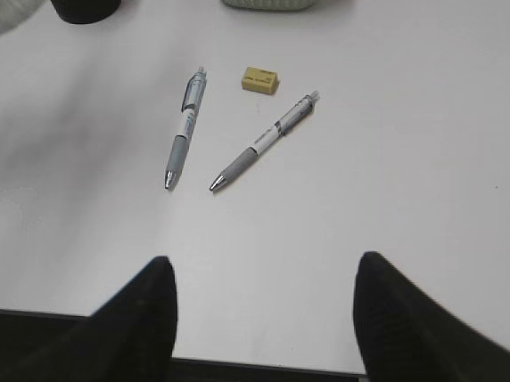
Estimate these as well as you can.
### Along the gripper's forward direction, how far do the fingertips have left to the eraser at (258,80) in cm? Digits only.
34.3

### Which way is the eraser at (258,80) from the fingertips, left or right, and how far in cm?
left 0.2

